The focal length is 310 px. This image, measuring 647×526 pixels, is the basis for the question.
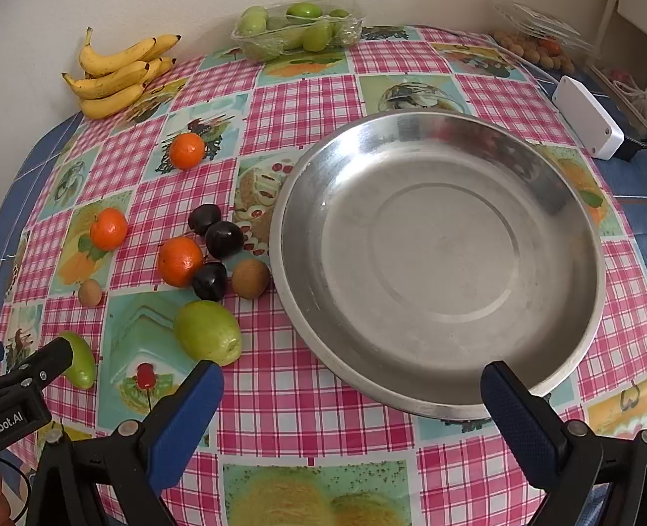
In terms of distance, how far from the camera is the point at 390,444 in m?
0.149

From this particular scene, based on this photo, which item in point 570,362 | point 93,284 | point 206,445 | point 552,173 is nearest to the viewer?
point 570,362

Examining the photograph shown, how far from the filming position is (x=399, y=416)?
0.157 metres

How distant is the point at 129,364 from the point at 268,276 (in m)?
0.135

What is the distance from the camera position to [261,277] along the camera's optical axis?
0.189m

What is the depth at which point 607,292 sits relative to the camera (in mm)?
163

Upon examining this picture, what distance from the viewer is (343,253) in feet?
0.681

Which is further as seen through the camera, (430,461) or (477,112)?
(477,112)

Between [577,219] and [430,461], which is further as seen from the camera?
[577,219]

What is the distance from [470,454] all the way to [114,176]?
0.438 meters

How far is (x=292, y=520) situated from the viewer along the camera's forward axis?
0.131m

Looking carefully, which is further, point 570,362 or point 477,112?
point 477,112

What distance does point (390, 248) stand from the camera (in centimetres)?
20.6

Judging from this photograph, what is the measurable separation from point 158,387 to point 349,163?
0.222 meters

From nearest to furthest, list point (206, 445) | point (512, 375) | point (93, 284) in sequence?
point (512, 375)
point (206, 445)
point (93, 284)

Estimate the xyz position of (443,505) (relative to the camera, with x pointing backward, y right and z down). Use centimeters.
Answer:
(-12.3, 6.6, 14.0)

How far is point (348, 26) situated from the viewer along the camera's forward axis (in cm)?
31.4

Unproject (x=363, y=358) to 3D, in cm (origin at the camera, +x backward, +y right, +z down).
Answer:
(-16.4, 2.2, 5.4)

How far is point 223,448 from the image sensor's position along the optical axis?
15.9 cm

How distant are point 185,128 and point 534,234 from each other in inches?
14.78

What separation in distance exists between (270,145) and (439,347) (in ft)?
0.743

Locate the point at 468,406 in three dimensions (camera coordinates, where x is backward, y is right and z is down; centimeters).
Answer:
(-12.5, 7.0, 7.0)

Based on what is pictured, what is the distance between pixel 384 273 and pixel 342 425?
10.1 centimetres
